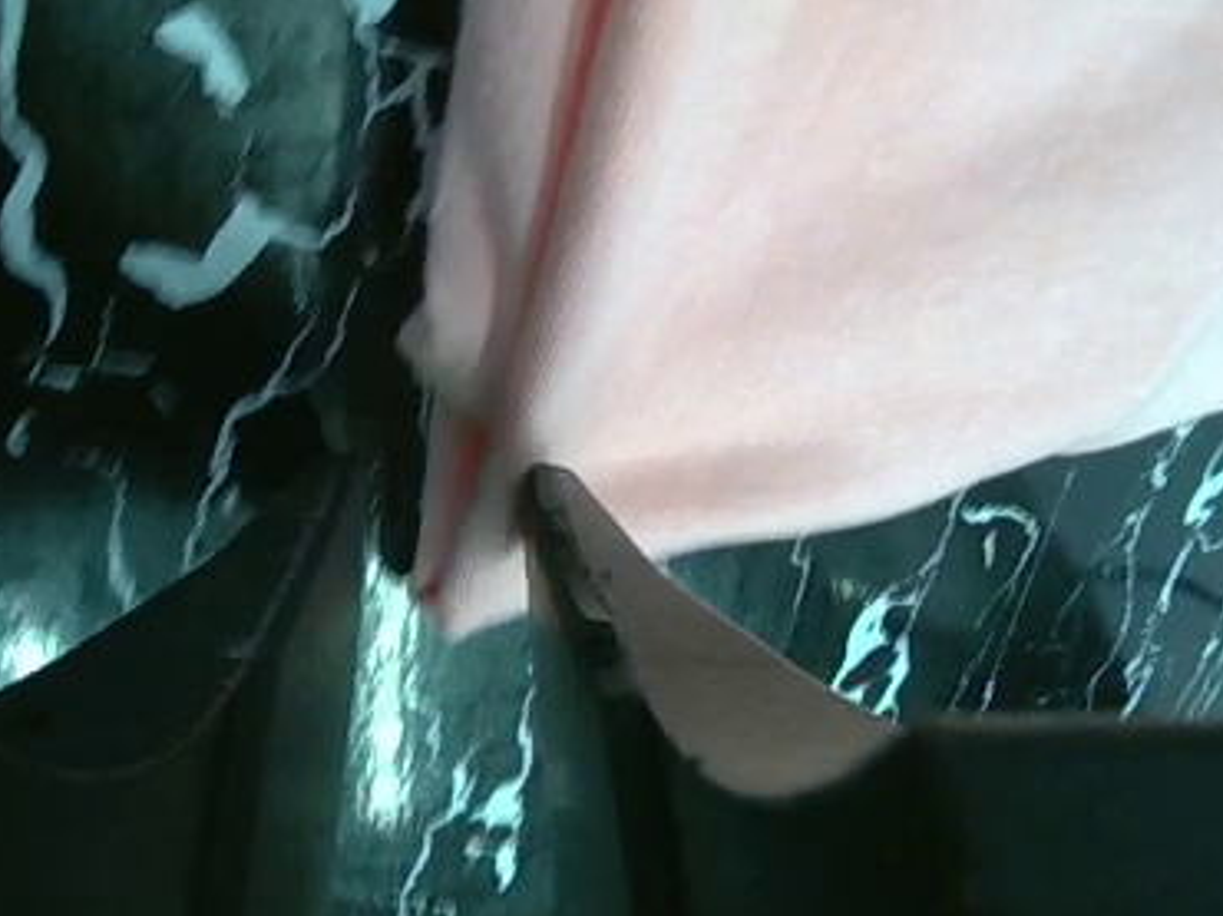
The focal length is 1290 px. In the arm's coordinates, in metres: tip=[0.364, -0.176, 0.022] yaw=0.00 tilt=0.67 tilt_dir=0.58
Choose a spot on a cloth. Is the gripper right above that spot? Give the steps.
Cloth: at (986, 57)
Going straight down, the gripper lands at: (441, 493)
Error right in the picture ≈ 0.074 m
Error up in the picture ≈ 0.042 m
Picture right, in the arm's axes = (cos(yaw), sin(yaw)) = (cos(0.00), sin(0.00)) = (1.000, 0.000)
Picture up, in the arm's axes = (-sin(yaw), cos(yaw)) = (0.000, 1.000)
Move = error right · picture right + error up · picture up = 0.074 · (1.000, 0.000) + 0.042 · (0.000, 1.000) = (0.074, 0.042) m
Target = tip + move = (0.364, -0.176) + (0.074, 0.042) = (0.438, -0.134) m
Length of the move = √(0.074² + 0.042²) = 0.085 m
Lined up (within 0.02 m)? 0.085 ≥ 0.02, so no
